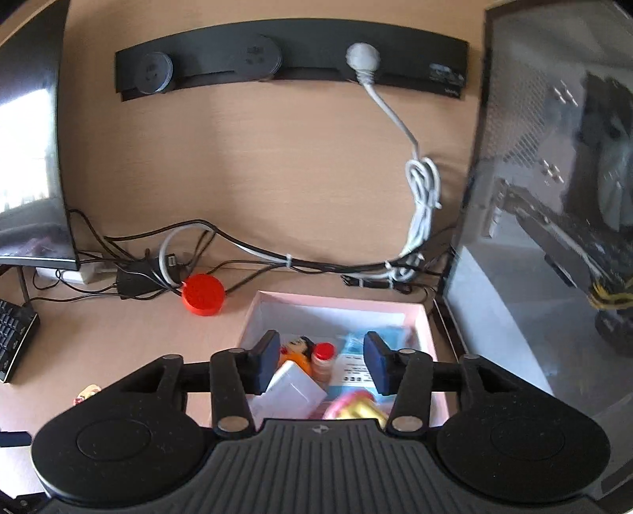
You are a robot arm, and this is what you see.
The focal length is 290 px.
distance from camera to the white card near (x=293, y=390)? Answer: It's roughly 24.1 centimetres from the lens.
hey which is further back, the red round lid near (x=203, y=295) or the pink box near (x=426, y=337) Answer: The red round lid is deeper.
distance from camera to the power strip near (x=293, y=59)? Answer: The power strip near (x=293, y=59) sits about 28.9 centimetres away.
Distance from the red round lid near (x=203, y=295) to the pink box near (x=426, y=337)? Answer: Estimated: 28.9 centimetres.
